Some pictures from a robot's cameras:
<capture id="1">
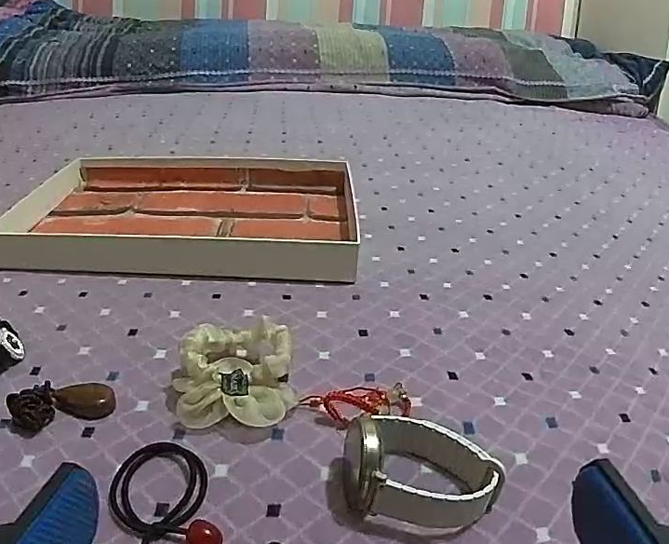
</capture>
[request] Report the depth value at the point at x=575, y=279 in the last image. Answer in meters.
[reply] 0.513
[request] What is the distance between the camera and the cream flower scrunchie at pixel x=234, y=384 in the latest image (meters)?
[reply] 0.313
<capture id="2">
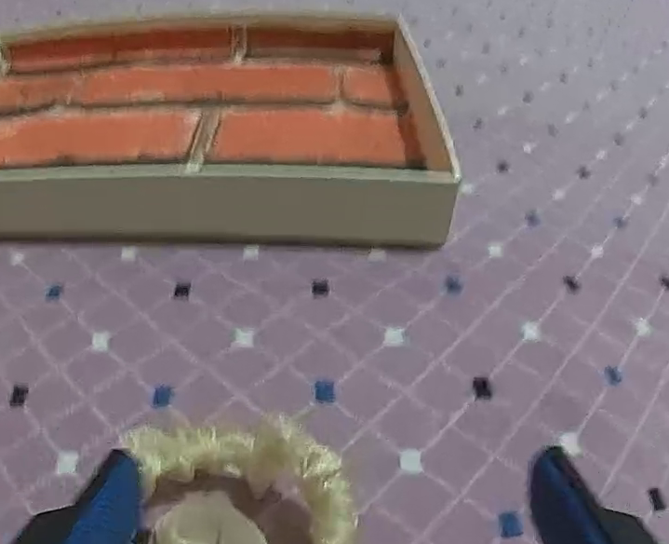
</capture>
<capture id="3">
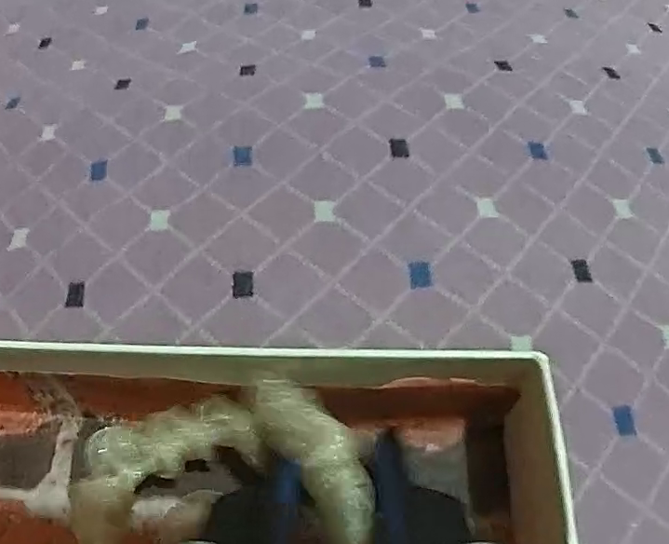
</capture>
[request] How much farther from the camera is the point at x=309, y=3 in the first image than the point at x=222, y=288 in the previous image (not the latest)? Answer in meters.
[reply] 1.597
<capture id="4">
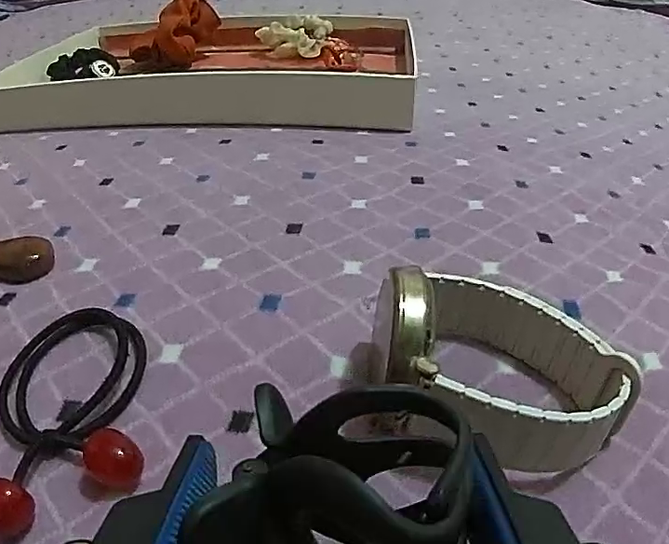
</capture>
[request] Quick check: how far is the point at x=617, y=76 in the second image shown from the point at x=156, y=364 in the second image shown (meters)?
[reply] 0.467
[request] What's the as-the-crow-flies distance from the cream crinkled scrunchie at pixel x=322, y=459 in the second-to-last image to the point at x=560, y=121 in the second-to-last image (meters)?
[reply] 0.169
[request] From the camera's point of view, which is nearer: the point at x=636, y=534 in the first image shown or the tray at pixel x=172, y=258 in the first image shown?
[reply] point at x=636, y=534 in the first image shown
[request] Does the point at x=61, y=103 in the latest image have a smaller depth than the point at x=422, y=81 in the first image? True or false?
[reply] true
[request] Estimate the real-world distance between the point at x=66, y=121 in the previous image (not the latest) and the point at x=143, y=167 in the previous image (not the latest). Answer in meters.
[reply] 0.052
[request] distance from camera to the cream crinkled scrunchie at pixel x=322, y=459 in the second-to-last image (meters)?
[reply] 0.109
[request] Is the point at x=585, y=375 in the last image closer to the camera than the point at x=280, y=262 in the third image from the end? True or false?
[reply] true
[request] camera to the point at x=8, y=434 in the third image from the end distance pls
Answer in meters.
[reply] 0.163
